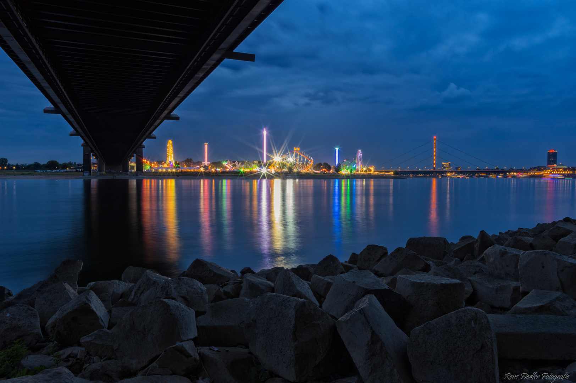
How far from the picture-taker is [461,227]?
58.5 feet

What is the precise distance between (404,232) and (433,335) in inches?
533

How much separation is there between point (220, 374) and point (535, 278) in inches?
141

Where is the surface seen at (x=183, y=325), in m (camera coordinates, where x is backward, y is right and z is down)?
(-3.32, -0.98, 1.25)

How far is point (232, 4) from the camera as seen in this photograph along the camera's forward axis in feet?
32.3

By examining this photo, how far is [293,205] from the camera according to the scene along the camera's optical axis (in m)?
26.5

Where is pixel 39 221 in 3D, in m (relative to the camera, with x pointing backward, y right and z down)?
(-17.45, -12.19, 1.45)

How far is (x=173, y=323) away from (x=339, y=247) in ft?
30.4

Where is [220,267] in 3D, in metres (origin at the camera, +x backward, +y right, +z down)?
(-6.16, -1.16, 1.32)

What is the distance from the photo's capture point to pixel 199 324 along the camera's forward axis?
3631 millimetres

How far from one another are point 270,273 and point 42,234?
39.0 ft

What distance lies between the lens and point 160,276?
4711mm

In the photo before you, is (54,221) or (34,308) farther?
(54,221)

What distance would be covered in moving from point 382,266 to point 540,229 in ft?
30.0

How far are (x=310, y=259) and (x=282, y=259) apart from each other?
2.70 feet

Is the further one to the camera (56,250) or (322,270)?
(56,250)

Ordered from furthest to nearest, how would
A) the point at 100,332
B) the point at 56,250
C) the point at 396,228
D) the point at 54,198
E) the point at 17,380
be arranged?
1. the point at 54,198
2. the point at 396,228
3. the point at 56,250
4. the point at 100,332
5. the point at 17,380

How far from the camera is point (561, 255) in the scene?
166 inches

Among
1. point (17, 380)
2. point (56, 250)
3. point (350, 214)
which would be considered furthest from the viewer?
point (350, 214)

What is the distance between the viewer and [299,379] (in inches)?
116

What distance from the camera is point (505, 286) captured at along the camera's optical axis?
4.23 metres

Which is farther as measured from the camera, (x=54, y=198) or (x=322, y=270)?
(x=54, y=198)

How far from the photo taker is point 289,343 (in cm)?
297
